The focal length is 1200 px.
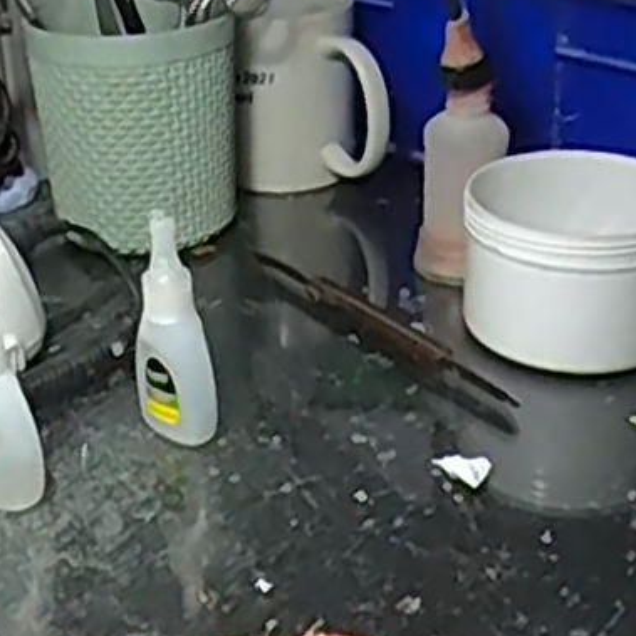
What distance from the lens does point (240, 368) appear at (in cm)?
48.3

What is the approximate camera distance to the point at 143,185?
0.543 metres

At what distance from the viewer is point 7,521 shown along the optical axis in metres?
0.397

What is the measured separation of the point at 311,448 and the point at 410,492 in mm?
43

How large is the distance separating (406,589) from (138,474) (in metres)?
0.107

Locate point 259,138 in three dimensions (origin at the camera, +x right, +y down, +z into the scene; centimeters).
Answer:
(-3.0, -9.3, 61.7)

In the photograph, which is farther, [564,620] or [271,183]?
[271,183]

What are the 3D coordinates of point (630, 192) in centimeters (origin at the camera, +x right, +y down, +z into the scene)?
(12.9, -5.2, 48.9)

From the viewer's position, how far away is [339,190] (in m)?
0.637

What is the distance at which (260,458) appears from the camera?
0.424 meters

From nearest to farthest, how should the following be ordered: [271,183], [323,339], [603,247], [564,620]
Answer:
1. [564,620]
2. [603,247]
3. [323,339]
4. [271,183]

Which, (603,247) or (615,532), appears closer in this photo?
(615,532)

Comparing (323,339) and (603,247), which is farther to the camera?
(323,339)

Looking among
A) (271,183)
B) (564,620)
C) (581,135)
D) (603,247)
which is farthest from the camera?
(271,183)

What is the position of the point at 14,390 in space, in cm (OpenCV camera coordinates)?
(-9.7, 2.3, 38.5)

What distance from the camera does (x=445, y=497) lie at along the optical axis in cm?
39.8

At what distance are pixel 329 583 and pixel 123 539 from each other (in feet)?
0.229

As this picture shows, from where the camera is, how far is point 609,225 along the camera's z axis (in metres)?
0.494

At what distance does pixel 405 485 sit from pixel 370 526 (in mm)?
23

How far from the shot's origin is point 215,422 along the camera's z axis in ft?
1.412

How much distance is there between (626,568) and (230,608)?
12.1 cm

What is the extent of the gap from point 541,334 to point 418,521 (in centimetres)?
11.0

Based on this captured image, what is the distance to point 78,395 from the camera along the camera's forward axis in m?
0.462
